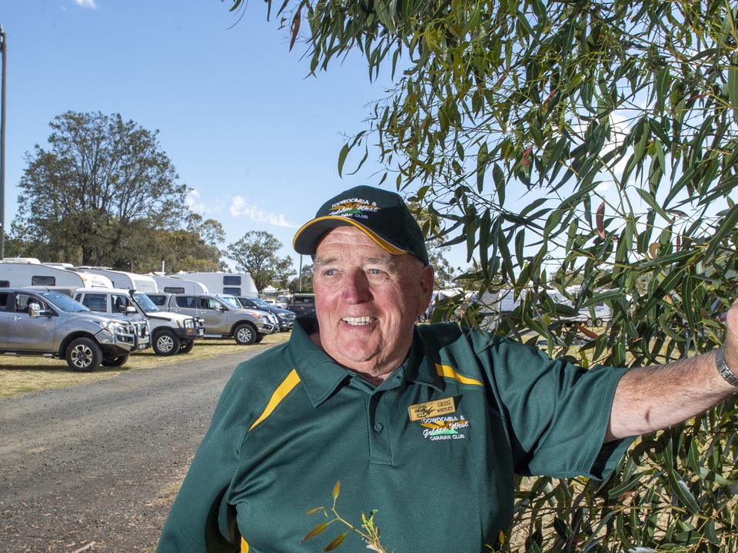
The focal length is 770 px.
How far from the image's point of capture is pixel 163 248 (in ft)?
153

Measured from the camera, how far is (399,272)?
232 cm

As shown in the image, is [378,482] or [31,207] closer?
[378,482]

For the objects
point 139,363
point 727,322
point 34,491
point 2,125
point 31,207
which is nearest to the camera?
point 727,322

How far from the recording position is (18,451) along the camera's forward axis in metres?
8.50

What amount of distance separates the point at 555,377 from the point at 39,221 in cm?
4557

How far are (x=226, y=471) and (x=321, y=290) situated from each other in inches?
23.4

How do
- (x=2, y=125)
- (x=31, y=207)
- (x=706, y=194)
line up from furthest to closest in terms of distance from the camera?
(x=31, y=207)
(x=2, y=125)
(x=706, y=194)

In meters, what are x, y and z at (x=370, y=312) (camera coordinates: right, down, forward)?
(0.00, 0.10, 2.22)

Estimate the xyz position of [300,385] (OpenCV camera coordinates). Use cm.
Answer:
(-19, 30, 211)

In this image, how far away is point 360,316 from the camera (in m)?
2.21

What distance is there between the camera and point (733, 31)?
5.75ft

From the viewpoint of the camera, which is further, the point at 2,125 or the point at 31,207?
the point at 31,207

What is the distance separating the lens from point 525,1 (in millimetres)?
2208

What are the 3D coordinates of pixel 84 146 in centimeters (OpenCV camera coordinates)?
(-1629, -747, 4386)

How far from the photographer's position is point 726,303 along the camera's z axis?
74.5 inches

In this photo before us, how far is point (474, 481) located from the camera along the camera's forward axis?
1.99 metres

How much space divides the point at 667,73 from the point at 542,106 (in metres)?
0.38

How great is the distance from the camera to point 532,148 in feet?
7.47

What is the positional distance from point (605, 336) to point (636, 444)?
339 mm

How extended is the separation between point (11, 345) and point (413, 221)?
54.6 feet

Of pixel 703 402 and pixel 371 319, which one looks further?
pixel 371 319

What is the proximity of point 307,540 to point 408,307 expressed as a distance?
0.73 metres
